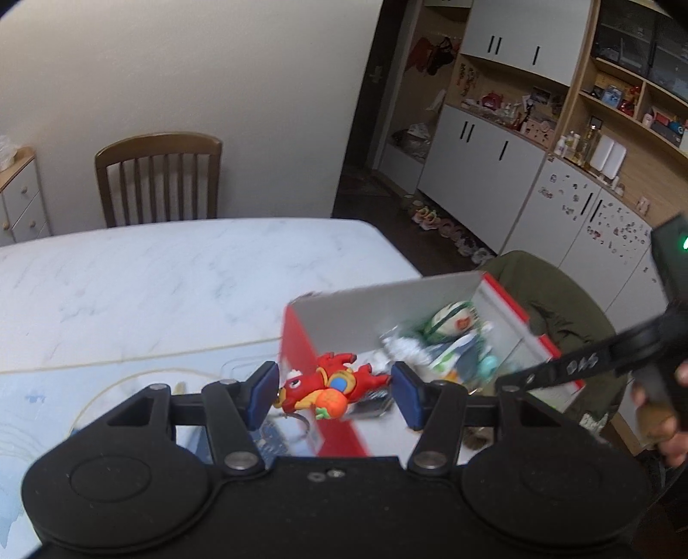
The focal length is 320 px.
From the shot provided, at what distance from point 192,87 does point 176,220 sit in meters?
0.489

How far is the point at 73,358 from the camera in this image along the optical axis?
0.279 m

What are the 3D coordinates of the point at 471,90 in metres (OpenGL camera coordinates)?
(1.072, 1.625, -2.030)

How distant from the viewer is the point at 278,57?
2.895ft

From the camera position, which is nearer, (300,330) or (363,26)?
(300,330)

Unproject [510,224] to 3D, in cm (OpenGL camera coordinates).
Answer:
(110.6, 43.8, -180.9)

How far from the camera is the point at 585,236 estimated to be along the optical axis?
1.339 metres

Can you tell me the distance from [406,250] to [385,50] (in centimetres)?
195.0

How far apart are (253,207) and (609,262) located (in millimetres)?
1790

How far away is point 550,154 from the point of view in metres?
1.437

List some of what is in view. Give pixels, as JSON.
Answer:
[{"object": "red dragon toy", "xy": [331, 385]}]

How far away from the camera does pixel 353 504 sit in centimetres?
4.8

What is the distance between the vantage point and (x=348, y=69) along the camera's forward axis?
39.50 inches

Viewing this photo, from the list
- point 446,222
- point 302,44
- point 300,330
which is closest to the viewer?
point 300,330

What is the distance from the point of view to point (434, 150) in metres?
2.277

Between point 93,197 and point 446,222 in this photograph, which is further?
point 446,222

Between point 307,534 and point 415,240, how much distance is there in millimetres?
2281

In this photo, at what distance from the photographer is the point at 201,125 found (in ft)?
3.096
